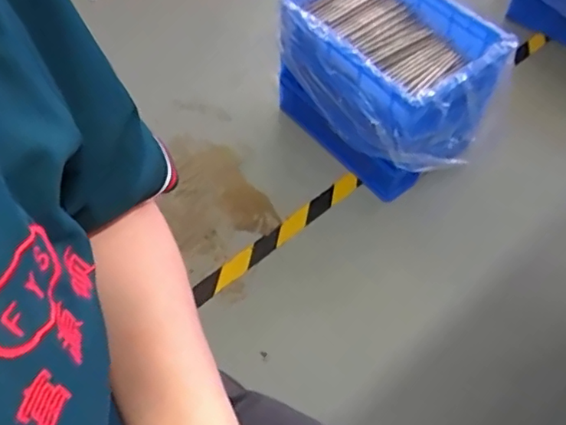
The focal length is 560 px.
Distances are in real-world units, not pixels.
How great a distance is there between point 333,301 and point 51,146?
1.459 m

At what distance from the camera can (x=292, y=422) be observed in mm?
470

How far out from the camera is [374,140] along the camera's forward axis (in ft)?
3.657

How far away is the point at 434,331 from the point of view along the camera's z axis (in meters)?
1.534

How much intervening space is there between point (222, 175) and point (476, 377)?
2.842 feet

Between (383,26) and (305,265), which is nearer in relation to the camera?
(383,26)

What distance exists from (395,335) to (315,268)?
295 millimetres

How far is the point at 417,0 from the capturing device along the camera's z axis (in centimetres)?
117.8

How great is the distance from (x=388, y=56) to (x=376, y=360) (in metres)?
0.817

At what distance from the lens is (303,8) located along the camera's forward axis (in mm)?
1086

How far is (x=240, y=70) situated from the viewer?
1936 mm

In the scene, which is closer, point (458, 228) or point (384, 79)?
point (384, 79)

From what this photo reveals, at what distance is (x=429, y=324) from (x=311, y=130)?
0.637 metres

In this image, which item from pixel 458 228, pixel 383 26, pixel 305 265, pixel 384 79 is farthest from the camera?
pixel 305 265

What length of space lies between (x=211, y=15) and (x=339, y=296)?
105.0cm

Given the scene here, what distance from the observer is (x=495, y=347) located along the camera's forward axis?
57.52 inches

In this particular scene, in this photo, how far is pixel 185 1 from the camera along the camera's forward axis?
1.936m

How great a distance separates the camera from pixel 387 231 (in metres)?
1.621

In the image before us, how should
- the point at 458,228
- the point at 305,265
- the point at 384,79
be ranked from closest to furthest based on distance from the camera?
the point at 384,79, the point at 458,228, the point at 305,265

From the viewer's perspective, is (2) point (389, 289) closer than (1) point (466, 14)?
No

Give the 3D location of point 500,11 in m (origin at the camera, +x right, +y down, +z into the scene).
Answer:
(0.594, -0.548, 1.498)

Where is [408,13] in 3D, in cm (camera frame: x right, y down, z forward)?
(27.5, -43.4, 120.6)

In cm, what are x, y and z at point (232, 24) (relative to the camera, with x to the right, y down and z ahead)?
(-17.1, -64.2, 191.8)
